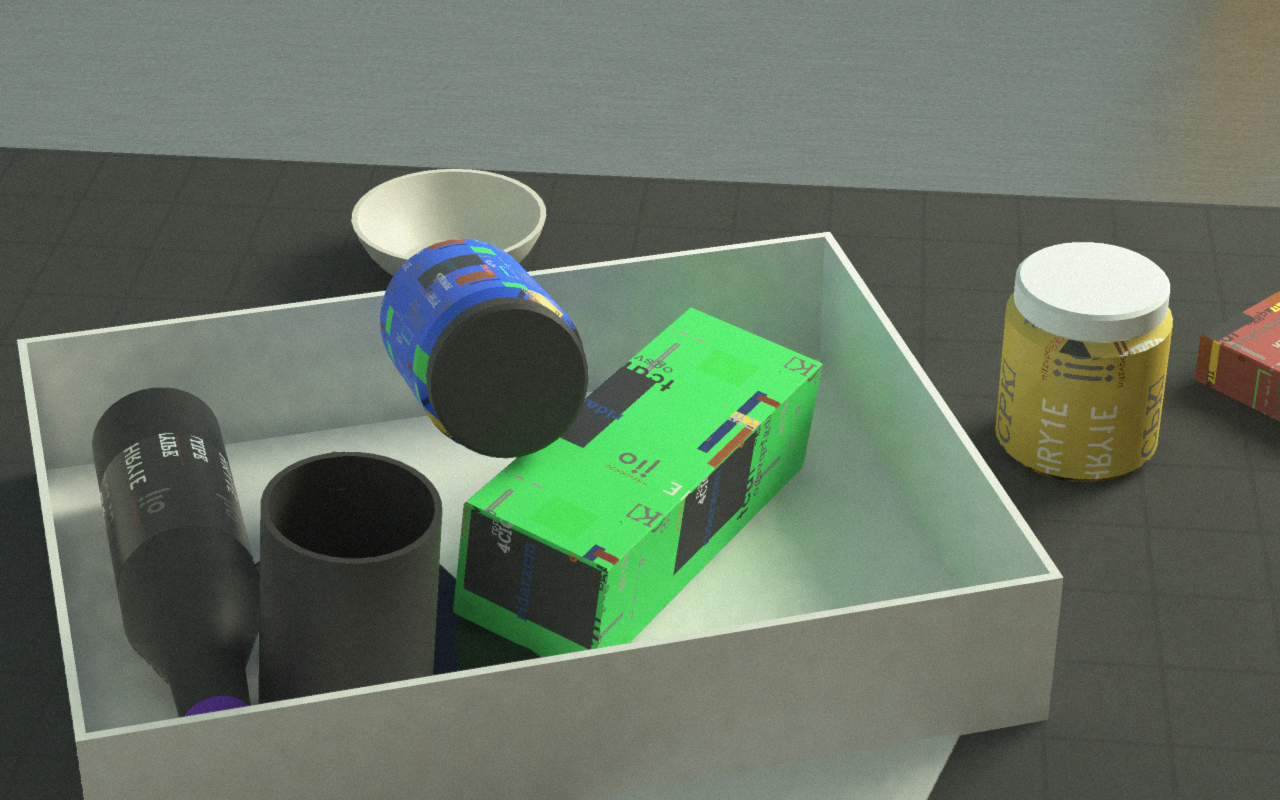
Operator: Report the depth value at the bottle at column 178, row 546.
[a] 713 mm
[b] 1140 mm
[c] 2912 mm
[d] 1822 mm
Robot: b
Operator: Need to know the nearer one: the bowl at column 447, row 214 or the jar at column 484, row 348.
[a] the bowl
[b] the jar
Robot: b
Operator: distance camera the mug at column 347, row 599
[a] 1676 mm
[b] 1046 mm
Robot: b
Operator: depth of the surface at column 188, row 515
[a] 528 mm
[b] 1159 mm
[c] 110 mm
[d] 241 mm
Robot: b
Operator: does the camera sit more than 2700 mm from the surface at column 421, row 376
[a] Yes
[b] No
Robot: b
